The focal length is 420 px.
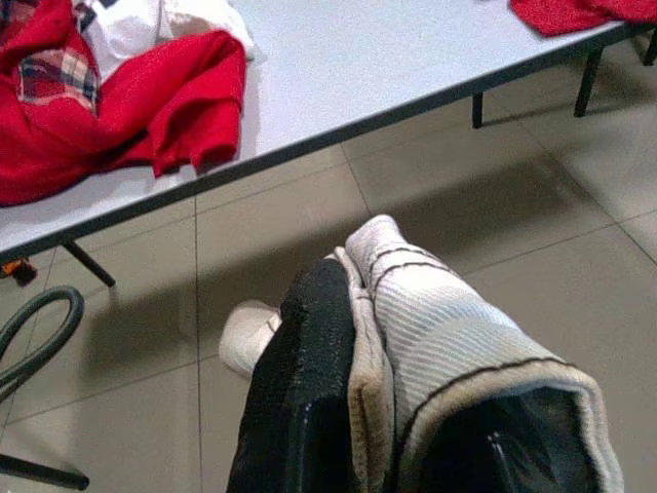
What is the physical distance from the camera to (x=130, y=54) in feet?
1.542

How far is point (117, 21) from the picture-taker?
0.463 m

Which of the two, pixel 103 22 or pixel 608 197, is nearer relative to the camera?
pixel 103 22

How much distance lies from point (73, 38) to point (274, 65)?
0.205 metres

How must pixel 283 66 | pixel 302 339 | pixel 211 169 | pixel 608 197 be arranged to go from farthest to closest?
pixel 608 197 > pixel 283 66 > pixel 211 169 > pixel 302 339

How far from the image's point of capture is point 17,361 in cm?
122.8

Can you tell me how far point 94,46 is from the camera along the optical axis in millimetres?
463

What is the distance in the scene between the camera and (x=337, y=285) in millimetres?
77

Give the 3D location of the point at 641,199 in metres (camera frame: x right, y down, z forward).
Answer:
(0.783, -0.116, 1.058)

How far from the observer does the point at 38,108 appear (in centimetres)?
34.1

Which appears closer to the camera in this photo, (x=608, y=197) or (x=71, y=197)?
(x=71, y=197)

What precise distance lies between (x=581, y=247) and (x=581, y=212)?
0.371ft

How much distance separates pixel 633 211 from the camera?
1.046 m

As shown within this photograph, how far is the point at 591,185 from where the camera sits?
111.9 centimetres

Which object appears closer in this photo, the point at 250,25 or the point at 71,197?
the point at 71,197

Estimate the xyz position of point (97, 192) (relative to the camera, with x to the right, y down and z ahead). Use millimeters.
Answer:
(-198, -45, 352)

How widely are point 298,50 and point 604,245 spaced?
922mm

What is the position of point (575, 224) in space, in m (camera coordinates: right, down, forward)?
(0.619, -0.054, 1.064)

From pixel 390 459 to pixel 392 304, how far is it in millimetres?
22

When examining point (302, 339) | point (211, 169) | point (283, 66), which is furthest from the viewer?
point (283, 66)

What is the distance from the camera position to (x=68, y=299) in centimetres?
128.6

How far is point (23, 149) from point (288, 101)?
0.723 ft

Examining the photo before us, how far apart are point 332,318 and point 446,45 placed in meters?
0.382
